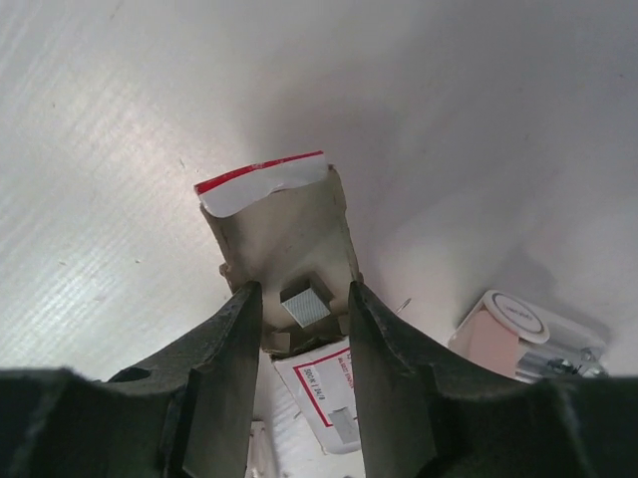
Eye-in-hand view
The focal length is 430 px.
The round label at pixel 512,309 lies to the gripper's right.
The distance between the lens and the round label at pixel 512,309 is 158 millimeters.
